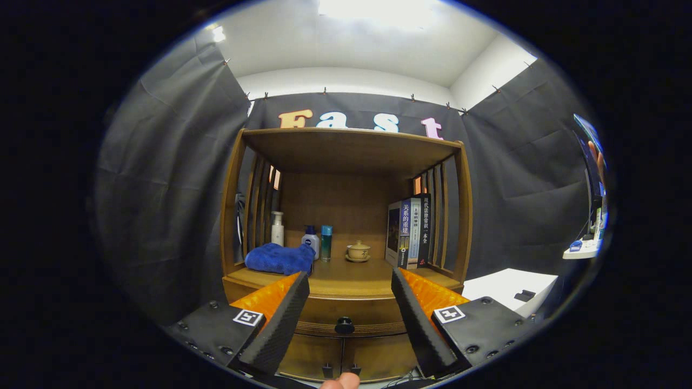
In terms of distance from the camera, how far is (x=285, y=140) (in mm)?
397

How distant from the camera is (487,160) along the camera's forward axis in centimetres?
102.0

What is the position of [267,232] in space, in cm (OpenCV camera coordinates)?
(-28.5, 14.1, 53.4)

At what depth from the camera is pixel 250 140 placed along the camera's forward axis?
0.379m

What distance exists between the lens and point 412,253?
18.66 inches

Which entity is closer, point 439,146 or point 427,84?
point 439,146

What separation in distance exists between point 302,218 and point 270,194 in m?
0.169

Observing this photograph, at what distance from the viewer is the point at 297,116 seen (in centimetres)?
109.4

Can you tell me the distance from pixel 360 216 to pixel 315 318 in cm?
46.2

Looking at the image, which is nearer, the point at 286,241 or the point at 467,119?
the point at 286,241

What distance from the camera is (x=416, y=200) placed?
0.504m

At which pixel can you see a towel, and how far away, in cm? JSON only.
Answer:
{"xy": [280, 258], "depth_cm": 37.8}

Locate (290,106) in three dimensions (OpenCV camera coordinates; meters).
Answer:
(-0.471, -0.807, 1.128)

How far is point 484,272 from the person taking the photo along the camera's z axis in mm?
819

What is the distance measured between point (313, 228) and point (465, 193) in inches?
19.57

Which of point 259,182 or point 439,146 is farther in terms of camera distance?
point 259,182

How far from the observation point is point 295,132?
363 mm

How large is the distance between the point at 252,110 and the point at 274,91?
47.0 cm
